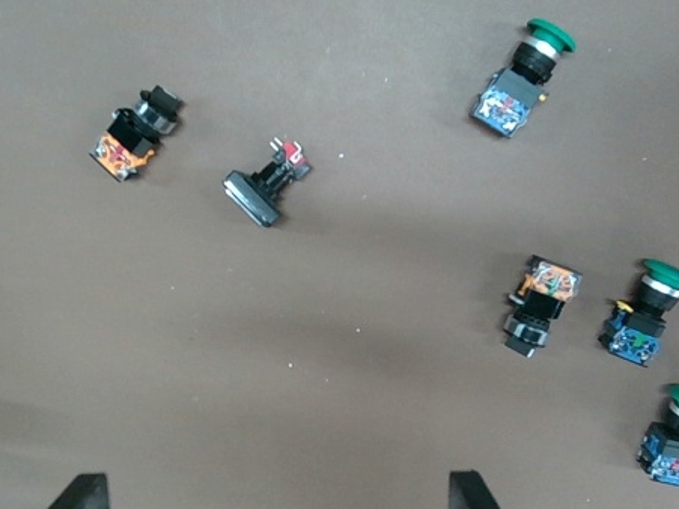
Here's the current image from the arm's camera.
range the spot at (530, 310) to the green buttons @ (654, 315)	10 centimeters.
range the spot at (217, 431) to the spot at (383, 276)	21 centimeters.
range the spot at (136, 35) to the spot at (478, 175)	29 centimeters.
